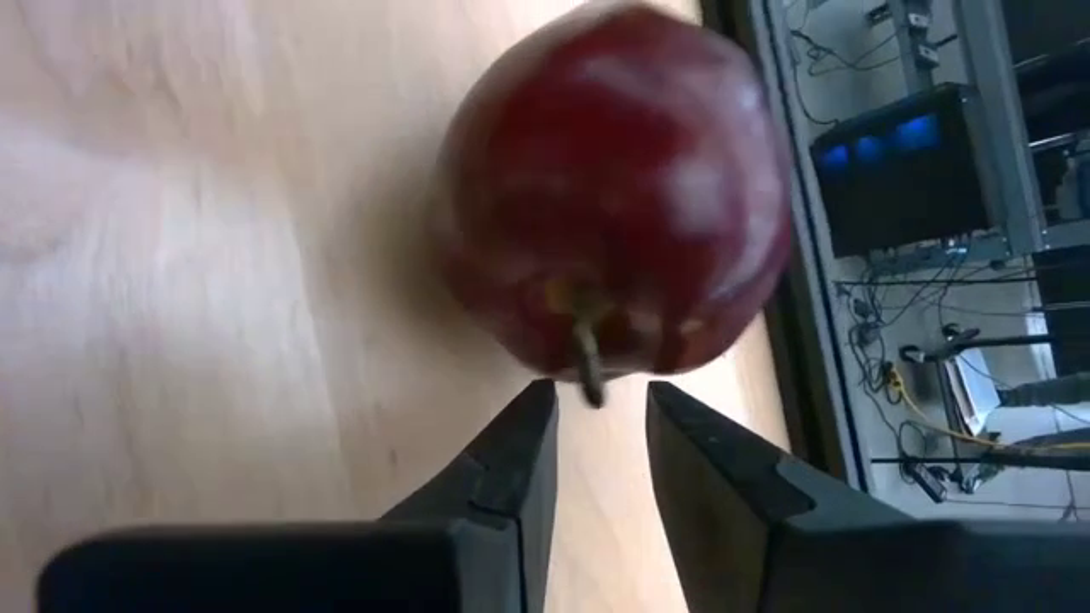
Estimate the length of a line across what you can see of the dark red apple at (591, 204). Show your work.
Real size ≈ 6.7 cm
Endpoints: (442, 261), (781, 133)
Size in the image = √((781 − 442)² + (261 − 133)²) = 362 px
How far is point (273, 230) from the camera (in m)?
0.109
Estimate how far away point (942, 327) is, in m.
2.612
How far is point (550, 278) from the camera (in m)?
0.096
